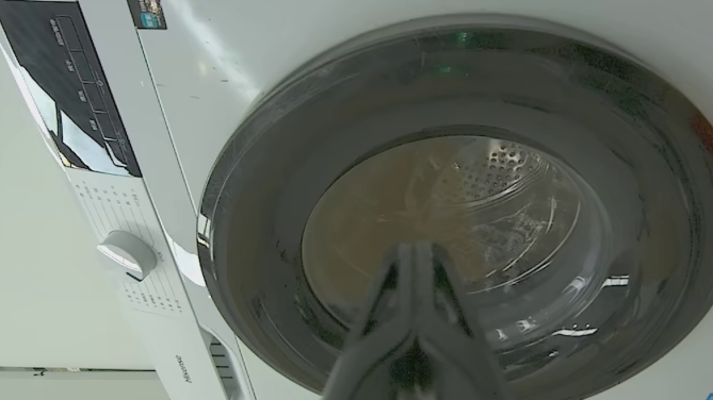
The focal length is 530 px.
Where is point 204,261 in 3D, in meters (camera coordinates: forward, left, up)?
(0.499, 0.140, -0.057)

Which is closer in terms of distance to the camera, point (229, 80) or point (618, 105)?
point (618, 105)

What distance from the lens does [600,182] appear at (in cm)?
43.8

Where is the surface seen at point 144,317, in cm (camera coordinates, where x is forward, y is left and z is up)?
(62.6, 24.4, -13.7)

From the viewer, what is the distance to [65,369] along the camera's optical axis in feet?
5.04

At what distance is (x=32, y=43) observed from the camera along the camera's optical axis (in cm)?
44.4

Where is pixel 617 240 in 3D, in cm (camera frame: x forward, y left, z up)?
(48.4, -25.0, -3.9)

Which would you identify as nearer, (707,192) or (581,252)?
(707,192)

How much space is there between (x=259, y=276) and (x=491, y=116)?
0.27 m

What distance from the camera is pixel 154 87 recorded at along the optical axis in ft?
1.46

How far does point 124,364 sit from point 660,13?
5.098 feet

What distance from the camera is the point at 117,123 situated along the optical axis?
46.9 cm

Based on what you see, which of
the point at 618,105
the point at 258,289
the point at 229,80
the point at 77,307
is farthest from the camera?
the point at 77,307

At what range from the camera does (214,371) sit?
0.66 metres

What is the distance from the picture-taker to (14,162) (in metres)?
1.15

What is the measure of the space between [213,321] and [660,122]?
493 mm

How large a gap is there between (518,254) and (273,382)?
1.129 feet

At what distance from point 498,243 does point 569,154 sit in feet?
0.55

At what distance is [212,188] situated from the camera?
0.44m

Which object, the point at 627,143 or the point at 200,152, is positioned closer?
the point at 627,143

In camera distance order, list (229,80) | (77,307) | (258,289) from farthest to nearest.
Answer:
(77,307)
(258,289)
(229,80)

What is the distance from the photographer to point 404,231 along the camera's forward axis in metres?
0.55

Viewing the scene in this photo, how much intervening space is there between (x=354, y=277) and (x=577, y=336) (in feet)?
0.84
